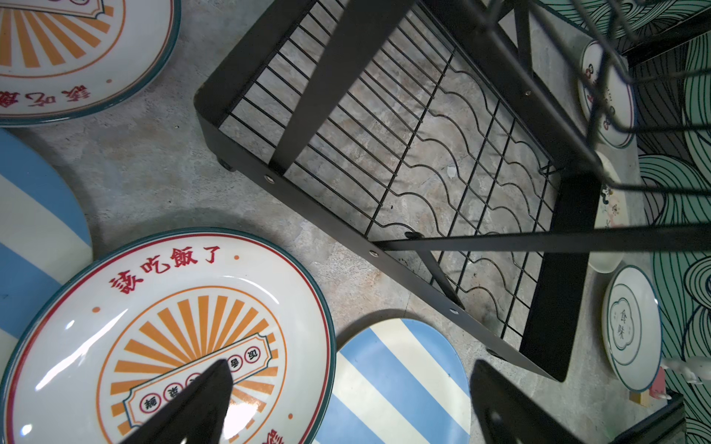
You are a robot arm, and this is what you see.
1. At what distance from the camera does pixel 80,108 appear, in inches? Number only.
6.5
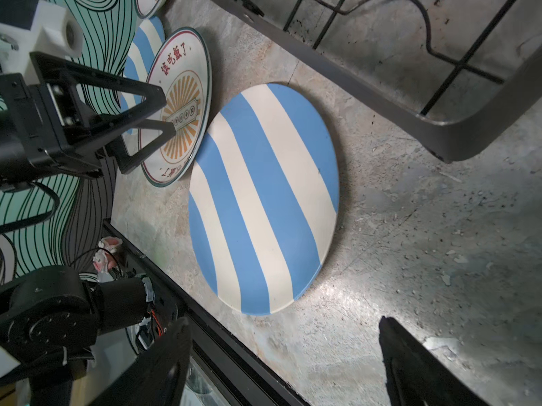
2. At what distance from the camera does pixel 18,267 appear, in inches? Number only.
19.4
